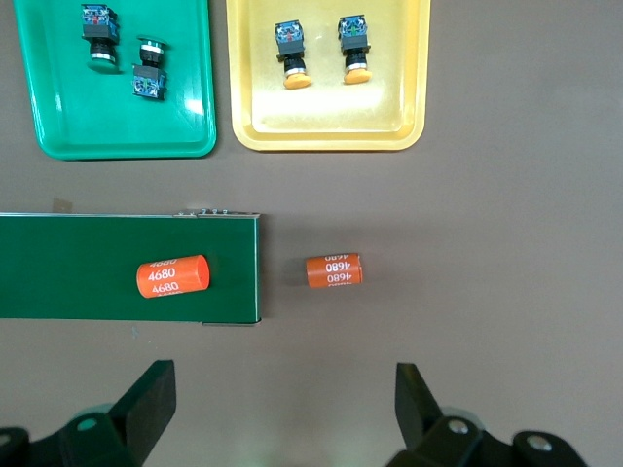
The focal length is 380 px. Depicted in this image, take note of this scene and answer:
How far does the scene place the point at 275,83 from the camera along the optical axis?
0.532m

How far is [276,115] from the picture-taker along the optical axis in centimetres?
54.1

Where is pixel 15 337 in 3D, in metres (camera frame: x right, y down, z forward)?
(-0.490, 0.167, 0.611)

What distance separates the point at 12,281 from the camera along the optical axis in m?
0.520

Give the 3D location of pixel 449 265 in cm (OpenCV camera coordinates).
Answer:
(21.0, 4.7, 58.3)

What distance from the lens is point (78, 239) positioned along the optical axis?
1.670 feet

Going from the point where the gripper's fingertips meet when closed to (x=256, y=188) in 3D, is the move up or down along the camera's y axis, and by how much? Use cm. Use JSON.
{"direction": "up", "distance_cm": 12.9}

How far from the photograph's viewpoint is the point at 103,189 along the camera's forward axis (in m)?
0.562

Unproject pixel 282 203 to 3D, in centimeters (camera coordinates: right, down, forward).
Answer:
(-4.7, -4.7, 56.6)

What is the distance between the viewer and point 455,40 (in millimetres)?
517

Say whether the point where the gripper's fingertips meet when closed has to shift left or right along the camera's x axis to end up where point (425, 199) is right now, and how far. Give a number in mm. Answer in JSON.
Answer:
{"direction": "right", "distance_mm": 178}

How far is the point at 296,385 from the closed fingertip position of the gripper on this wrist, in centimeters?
50.3

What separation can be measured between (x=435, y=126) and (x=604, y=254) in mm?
334

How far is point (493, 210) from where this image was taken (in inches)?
22.25

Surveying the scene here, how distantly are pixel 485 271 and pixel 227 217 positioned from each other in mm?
400

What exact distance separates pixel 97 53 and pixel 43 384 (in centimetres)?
53.9

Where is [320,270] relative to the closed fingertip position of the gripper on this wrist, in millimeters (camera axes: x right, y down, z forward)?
(21, -7, 385)

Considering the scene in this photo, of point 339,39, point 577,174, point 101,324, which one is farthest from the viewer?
point 101,324

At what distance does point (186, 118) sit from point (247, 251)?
0.702 feet

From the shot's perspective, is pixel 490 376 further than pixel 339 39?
Yes

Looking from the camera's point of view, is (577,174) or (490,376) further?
(490,376)

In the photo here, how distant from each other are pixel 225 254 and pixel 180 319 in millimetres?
117

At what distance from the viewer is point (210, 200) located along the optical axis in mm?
565

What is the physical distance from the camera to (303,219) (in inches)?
22.45

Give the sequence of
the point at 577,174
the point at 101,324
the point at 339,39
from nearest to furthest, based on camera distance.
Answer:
the point at 339,39
the point at 577,174
the point at 101,324

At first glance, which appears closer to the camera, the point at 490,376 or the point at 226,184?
the point at 226,184

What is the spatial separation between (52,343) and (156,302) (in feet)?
0.792
